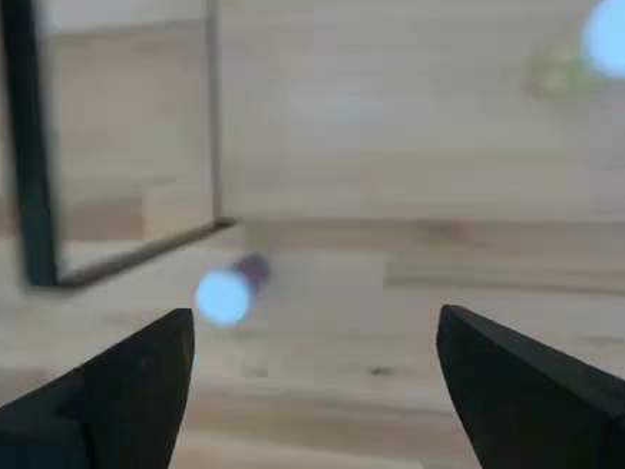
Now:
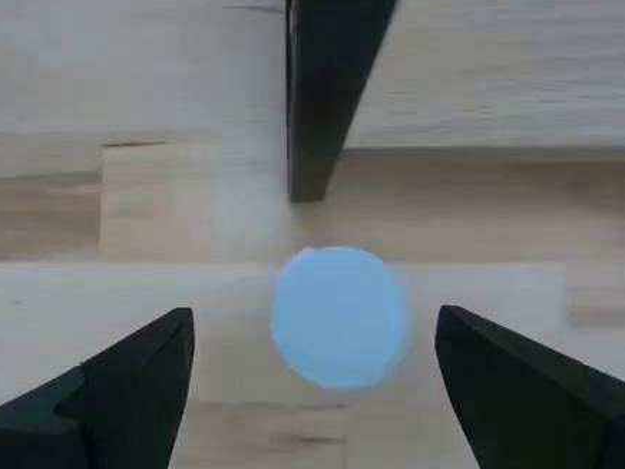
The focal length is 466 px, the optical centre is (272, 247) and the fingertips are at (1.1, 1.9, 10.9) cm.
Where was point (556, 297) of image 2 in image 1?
[382, 272]
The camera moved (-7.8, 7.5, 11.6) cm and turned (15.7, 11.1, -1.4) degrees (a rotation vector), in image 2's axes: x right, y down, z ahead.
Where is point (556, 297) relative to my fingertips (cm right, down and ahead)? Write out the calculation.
Match in image 1: (382, 272)
Lens distortion: small
Without the rotation = (382, 272) rotated by (-15.7, -11.1, 1.4) degrees = (290, 405)
Disparity in x = 290 - 556 = -266 px
Pixels from centre = 290 - 272 = 18 px
Depth = (focal length × move right - pixels from centre × move ahead) / disparity = (466 × (-7.8) - 18 × 11.6) / (-266) = (-3634.8 - 208.8) / (-266) = -3843.6 / (-266) = 14.4 cm
Right of the camera = (x - centre x) × depth / focal length = (556 - 272) × 14.4 / 466 = 8.8 cm
Down from the camera = (y - centre y) × depth / focal length = (297 - 247) × 14.4 / 466 = 1.5 cm
From the fingertips = (right, down, depth) - fingertips = (8.8, 1.5, 14.4) - (1.1, 1.9, 10.9) = (7.7, -0.4, 3.5) cm
Between the fingers? no
